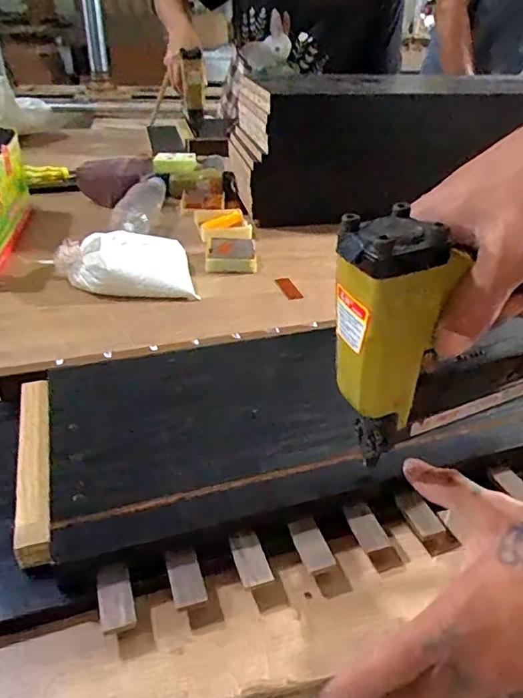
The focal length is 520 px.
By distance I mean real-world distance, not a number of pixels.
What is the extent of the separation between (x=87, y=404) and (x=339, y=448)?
0.178 m

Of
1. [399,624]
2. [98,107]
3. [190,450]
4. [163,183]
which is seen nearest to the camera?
[399,624]

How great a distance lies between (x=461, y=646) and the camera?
247 millimetres

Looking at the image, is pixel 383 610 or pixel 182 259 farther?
pixel 182 259

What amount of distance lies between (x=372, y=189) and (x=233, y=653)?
649 mm

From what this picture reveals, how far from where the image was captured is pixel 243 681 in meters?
0.253

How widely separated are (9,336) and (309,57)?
97.1cm

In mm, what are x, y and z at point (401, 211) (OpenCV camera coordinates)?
(65, -64, 244)

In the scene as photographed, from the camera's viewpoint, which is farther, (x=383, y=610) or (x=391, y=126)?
(x=391, y=126)

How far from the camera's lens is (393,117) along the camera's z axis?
69.4 centimetres

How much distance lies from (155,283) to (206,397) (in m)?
0.227

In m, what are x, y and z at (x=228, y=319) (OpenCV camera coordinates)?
(-0.034, -0.031, 0.544)

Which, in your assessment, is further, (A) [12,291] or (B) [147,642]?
(A) [12,291]

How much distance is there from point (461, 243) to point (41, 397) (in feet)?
0.972

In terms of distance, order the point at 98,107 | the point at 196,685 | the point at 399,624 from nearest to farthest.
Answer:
the point at 196,685, the point at 399,624, the point at 98,107

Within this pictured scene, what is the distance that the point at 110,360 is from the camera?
41.2 centimetres

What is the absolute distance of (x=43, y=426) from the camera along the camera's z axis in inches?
13.73

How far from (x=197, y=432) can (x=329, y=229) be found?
500 mm

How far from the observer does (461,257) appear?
0.247m

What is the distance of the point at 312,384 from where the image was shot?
399 millimetres

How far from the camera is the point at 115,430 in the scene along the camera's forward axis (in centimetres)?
34.8

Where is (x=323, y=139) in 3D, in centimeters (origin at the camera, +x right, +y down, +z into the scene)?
(8.1, -27.1, 67.7)

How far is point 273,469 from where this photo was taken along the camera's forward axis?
12.76 inches
